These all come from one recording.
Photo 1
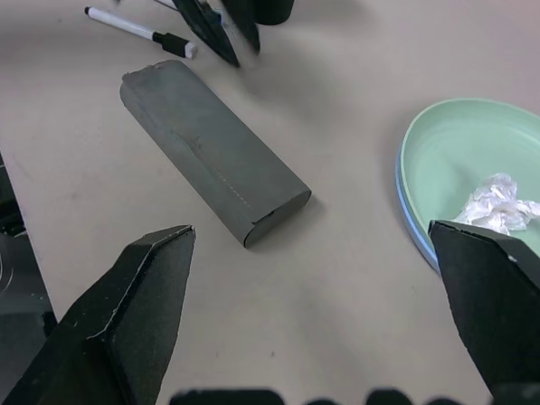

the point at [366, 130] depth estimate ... 28 cm
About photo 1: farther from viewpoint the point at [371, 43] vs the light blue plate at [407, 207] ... The point at [371, 43]
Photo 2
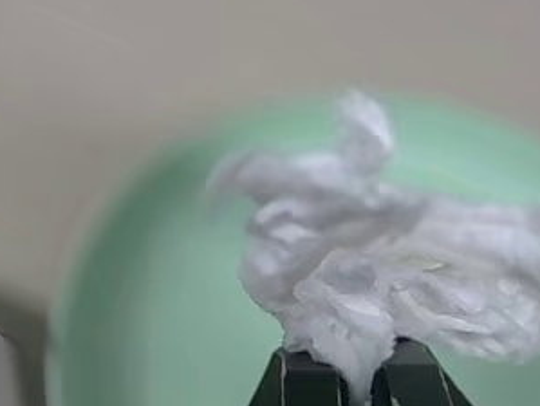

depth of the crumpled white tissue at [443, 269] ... 10 cm
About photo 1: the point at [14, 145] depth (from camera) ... 23 cm
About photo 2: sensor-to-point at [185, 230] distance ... 23 cm
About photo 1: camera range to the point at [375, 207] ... 25 cm
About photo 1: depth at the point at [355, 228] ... 24 cm
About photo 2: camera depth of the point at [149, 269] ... 21 cm
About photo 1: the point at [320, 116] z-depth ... 28 cm
